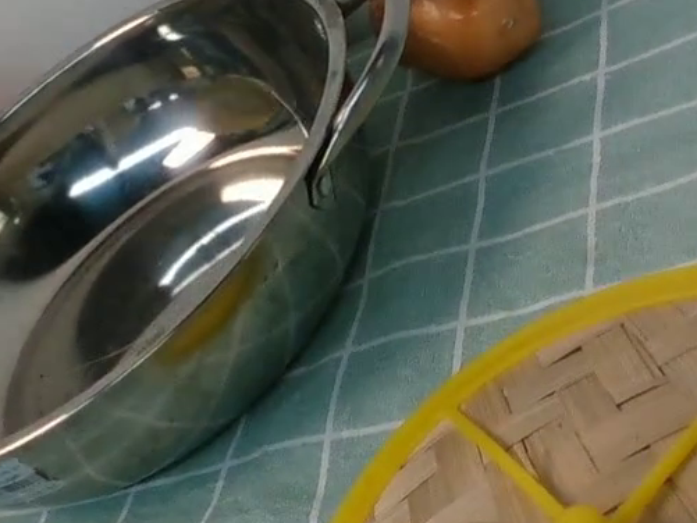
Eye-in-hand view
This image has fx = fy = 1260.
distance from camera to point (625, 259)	434 millimetres
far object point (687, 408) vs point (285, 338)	point (285, 338)
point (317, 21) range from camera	530 millimetres
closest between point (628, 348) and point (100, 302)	point (628, 348)
